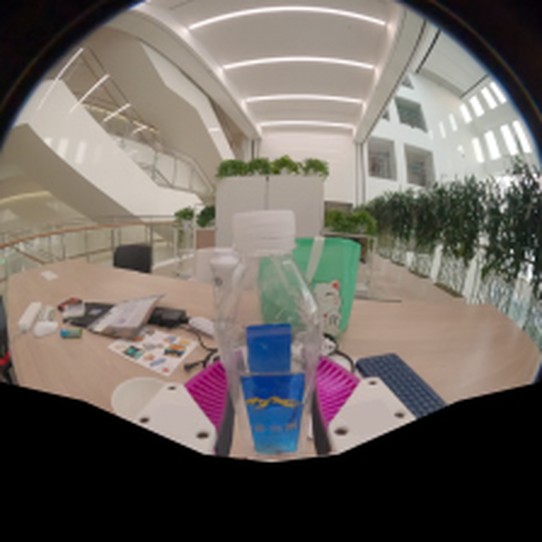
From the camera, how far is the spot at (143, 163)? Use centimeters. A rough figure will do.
378 centimeters
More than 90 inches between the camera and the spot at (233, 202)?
yes
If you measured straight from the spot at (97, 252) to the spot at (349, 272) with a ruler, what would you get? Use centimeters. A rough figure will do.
437 centimeters
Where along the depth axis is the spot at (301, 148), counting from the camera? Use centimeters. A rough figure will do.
596 centimeters
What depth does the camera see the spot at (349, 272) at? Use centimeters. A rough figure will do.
51 centimeters
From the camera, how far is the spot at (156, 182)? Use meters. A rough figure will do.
4.20 meters
